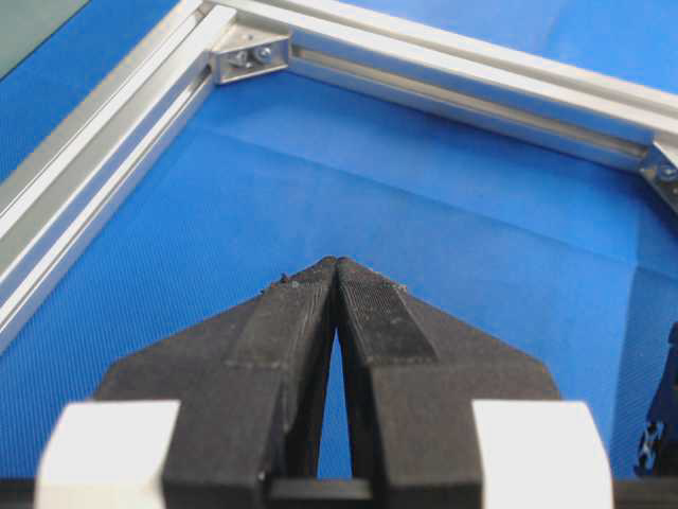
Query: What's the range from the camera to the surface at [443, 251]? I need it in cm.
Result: around 28.2cm
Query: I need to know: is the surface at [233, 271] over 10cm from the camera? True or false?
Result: true
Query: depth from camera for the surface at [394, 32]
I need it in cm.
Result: around 33.4cm
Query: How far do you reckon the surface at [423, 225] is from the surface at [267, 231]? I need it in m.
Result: around 0.067m
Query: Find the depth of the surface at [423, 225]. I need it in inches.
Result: around 11.4in
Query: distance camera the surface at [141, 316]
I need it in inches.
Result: around 9.9in
